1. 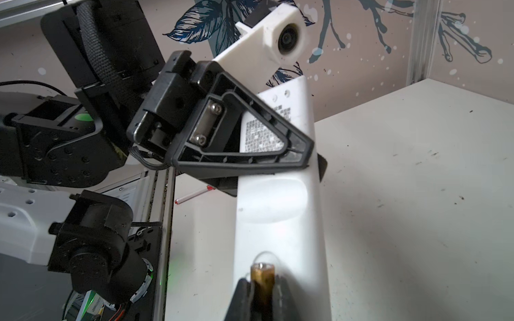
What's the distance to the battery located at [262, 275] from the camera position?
9.3 cm

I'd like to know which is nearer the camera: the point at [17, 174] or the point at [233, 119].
The point at [233, 119]

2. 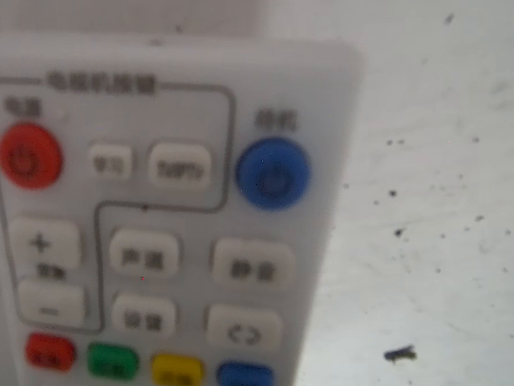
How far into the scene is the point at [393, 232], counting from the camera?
9.1 cm

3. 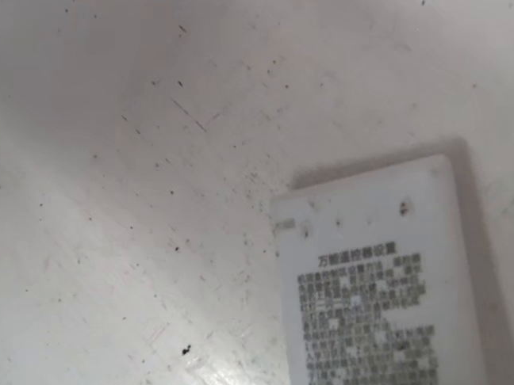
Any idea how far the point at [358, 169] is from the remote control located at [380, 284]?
3.6 cm

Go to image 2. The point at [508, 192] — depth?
9.5 cm

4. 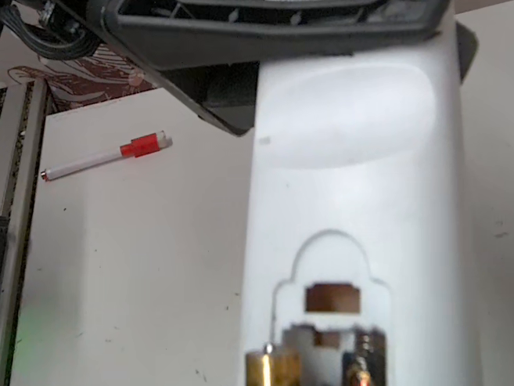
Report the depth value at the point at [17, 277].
41.8 cm

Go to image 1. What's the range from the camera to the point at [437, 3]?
54.1 cm

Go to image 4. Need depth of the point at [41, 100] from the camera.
57.5 cm

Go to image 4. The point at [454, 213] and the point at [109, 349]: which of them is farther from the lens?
The point at [109, 349]

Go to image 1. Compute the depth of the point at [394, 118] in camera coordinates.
50.6 cm

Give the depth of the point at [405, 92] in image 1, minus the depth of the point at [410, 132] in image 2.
49.4 cm

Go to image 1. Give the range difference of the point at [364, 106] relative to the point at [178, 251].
18.8 cm

